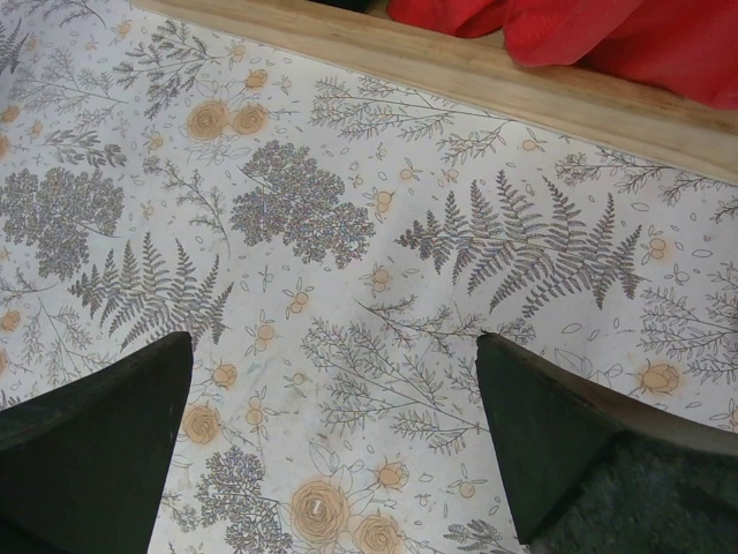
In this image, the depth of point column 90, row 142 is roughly 0.449 m.
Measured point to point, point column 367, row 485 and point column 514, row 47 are 0.291 m apart.
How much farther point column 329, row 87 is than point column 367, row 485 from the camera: 0.084 m.
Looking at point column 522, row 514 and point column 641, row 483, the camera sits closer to point column 641, row 483.
